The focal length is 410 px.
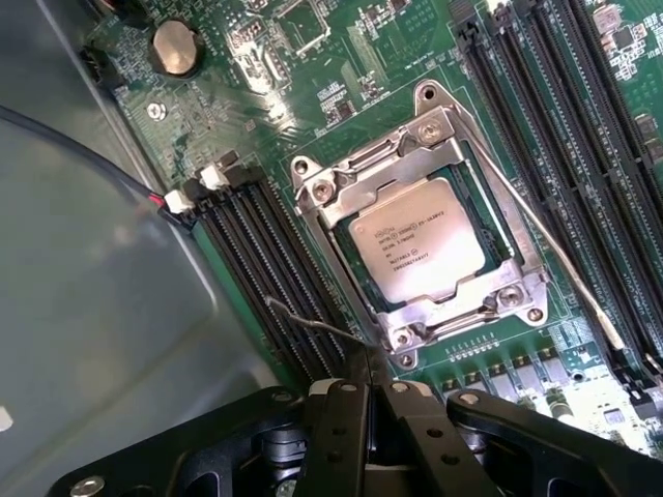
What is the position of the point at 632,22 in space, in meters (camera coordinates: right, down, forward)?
(0.097, -0.074, 0.130)

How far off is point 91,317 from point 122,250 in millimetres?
32

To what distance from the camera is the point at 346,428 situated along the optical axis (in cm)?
9.0

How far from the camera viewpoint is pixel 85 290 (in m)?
0.14

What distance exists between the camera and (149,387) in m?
0.14

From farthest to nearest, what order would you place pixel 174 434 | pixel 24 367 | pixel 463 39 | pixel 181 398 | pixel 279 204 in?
1. pixel 279 204
2. pixel 181 398
3. pixel 463 39
4. pixel 24 367
5. pixel 174 434

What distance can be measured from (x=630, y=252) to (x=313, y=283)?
0.396 feet

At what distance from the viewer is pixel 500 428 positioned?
0.09m

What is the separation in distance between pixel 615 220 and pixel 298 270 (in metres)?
0.12

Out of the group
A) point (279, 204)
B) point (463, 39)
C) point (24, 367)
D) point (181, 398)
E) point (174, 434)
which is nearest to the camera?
point (174, 434)

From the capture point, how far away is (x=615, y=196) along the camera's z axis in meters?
0.14

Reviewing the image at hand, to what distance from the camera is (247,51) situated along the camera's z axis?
0.534 ft

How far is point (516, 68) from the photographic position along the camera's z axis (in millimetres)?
137

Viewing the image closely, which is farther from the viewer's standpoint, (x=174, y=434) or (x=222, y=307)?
(x=222, y=307)

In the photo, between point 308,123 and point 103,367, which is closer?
point 103,367

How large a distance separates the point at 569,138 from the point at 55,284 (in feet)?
0.58

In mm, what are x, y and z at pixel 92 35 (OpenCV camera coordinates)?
(-105, -96, 178)

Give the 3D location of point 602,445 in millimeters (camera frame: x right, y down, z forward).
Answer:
(55, 39, 82)

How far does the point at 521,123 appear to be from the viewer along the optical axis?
142 millimetres

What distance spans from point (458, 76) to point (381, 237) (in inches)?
2.56

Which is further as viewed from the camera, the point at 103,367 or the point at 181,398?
the point at 181,398

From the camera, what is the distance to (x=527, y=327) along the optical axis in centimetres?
16.4

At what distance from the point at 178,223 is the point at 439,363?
0.426 ft
